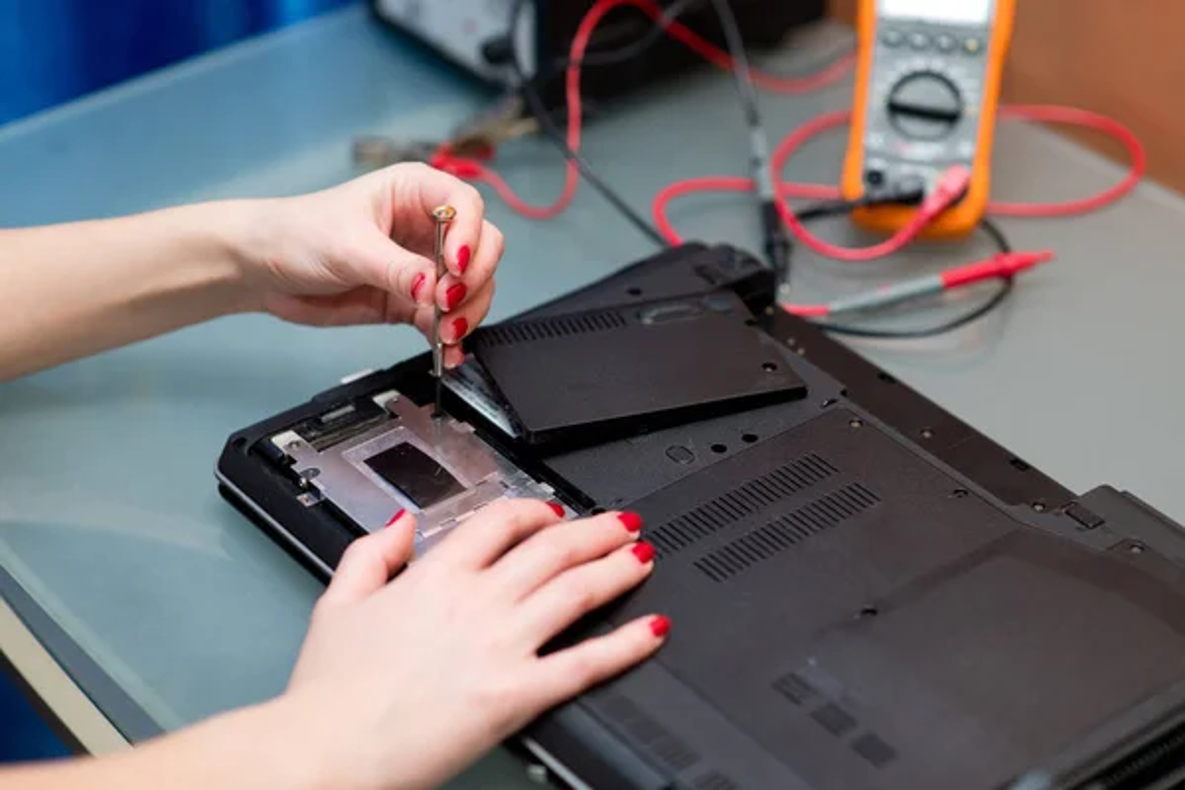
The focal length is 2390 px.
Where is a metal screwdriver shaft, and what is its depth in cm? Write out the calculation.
Location: (441, 271)
Opposite edges: (435, 415), (443, 206)
Span in the image = √((443 - 435)² + (415 - 206)²) = 209 px
True span ≈ 10.3 cm
Depth = focal length × true span / span in the image = 2390 × 10.3 / 209 = 117.8 cm
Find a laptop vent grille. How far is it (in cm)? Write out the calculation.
Location: (787, 532)
Opposite edges: (702, 571), (871, 492)
Span in the image = √((871 - 702)² + (571 - 492)²) = 187 px
True span ≈ 8.9 cm
Depth = focal length × true span / span in the image = 2390 × 8.9 / 187 = 113.7 cm
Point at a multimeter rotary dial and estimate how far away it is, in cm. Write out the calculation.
Location: (925, 105)
Opposite edges: (885, 105), (964, 105)
Span in the image = 964 - 885 = 79 px
True span ≈ 4.7 cm
Depth = focal length × true span / span in the image = 2390 × 4.7 / 79 = 142.2 cm
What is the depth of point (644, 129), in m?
1.53
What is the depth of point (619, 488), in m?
1.17
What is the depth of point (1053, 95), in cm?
154.6
